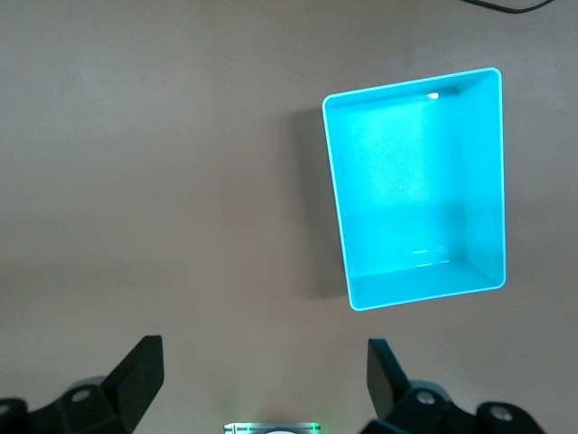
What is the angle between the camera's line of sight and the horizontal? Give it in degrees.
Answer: 77
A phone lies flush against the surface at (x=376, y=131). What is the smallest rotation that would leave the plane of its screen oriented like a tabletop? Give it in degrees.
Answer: 0
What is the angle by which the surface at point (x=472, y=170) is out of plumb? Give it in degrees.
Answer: 0
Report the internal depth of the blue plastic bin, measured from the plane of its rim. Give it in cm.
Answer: 10.8
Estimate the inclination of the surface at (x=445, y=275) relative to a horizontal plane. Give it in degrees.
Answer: 89
